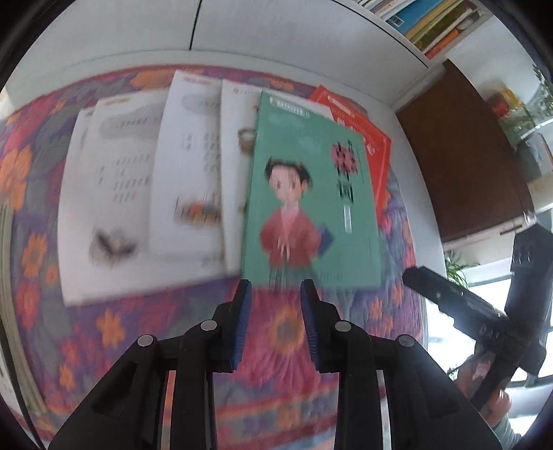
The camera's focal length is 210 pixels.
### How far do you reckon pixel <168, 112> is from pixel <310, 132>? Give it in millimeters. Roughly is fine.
165 millimeters

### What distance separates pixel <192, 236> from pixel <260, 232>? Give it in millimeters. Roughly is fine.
57 millimeters

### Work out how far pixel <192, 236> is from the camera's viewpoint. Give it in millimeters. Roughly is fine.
161 millimeters

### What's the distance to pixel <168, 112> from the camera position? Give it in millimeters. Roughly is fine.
174 millimeters

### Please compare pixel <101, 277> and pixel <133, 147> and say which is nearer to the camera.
Pixel <101, 277>

